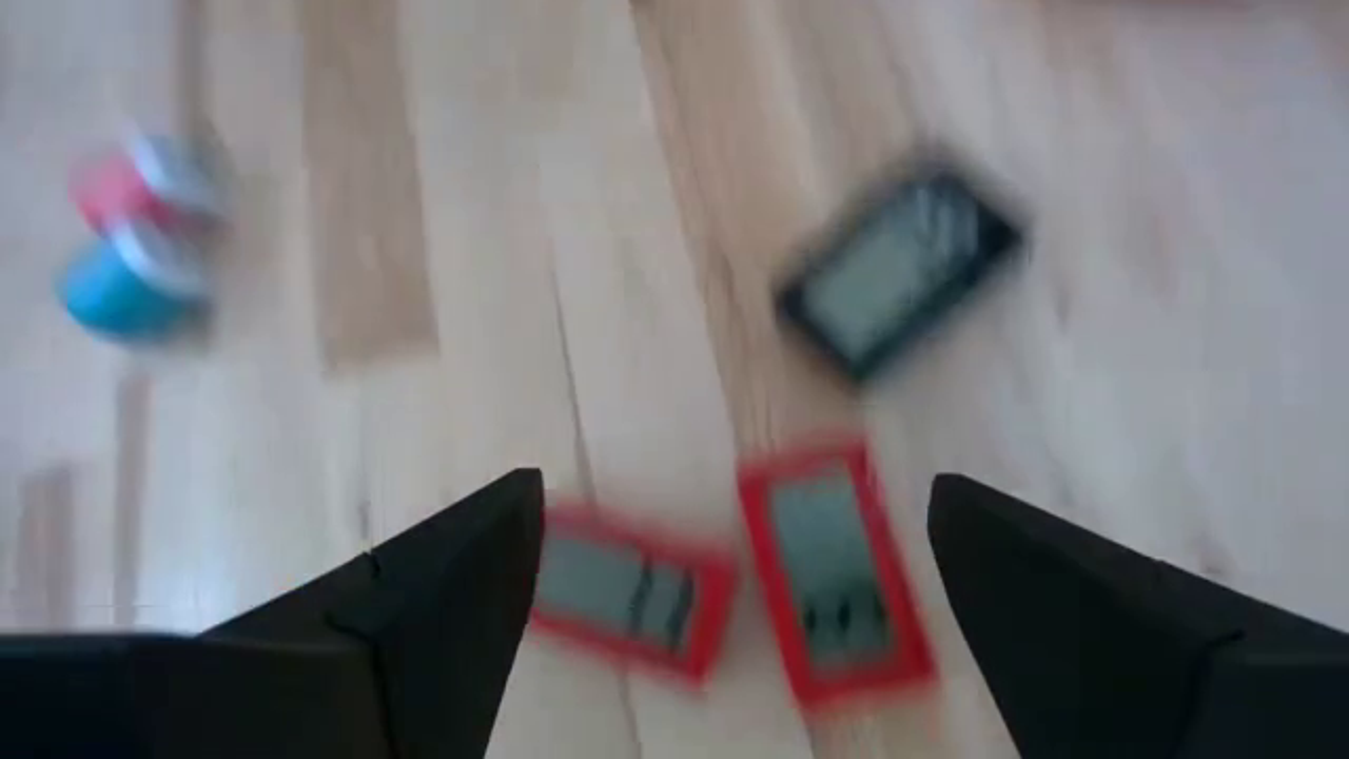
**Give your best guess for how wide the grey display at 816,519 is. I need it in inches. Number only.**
0.8

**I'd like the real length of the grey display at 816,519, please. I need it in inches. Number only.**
1.8

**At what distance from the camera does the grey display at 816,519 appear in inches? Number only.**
6.8

